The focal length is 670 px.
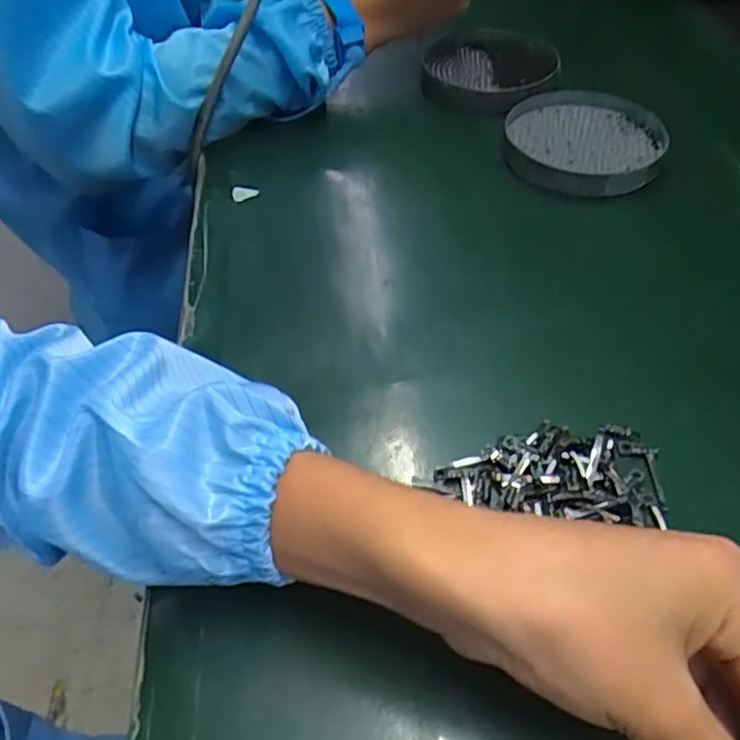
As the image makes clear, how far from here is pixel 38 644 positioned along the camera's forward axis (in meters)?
1.02

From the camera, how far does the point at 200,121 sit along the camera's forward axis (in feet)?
1.66

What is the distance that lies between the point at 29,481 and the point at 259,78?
0.38 meters

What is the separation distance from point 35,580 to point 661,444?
119.7cm

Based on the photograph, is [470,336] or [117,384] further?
[470,336]

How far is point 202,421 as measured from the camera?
242 millimetres

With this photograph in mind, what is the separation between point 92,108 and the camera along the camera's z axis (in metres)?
0.48

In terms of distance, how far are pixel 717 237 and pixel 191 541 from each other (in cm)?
36.5

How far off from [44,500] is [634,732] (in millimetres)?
208

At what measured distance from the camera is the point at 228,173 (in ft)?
1.63

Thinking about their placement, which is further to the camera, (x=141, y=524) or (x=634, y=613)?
(x=141, y=524)

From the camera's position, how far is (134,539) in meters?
0.27

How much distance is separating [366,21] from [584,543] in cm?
49.6

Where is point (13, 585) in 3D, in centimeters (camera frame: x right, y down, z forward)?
(-63.7, 38.5, 118.8)

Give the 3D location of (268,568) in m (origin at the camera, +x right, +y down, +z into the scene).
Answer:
(-0.037, 0.072, 0.240)

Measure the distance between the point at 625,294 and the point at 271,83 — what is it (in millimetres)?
317

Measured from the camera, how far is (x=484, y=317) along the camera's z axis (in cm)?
39.6

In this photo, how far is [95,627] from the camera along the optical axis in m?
1.05

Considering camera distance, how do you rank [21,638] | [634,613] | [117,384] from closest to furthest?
1. [634,613]
2. [117,384]
3. [21,638]

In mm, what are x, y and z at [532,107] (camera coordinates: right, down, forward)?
(128, -207, 525)

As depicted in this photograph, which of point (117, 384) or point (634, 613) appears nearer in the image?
point (634, 613)

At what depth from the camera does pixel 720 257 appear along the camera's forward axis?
41.6 centimetres

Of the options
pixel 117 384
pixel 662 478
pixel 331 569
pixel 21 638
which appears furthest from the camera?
pixel 21 638
